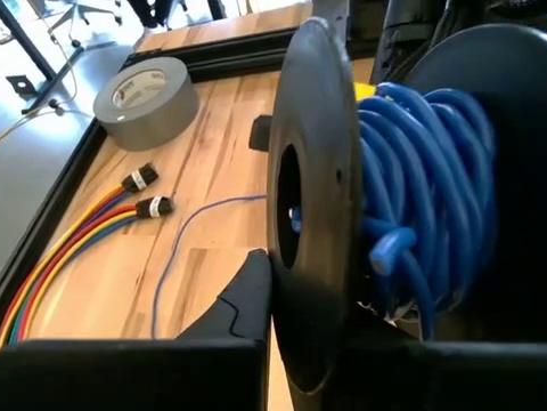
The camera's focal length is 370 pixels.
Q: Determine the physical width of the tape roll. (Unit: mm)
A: For the tape roll, the width is 124 mm.
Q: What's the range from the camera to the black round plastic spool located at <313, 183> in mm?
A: From where the picture was taken, the black round plastic spool located at <313, 183> is about 72 mm away.
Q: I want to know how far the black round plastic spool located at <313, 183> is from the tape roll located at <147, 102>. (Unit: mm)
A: The direct distance between the black round plastic spool located at <313, 183> and the tape roll located at <147, 102> works out to 429 mm.
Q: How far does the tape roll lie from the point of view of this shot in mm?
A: The tape roll appears at a camera distance of 463 mm.
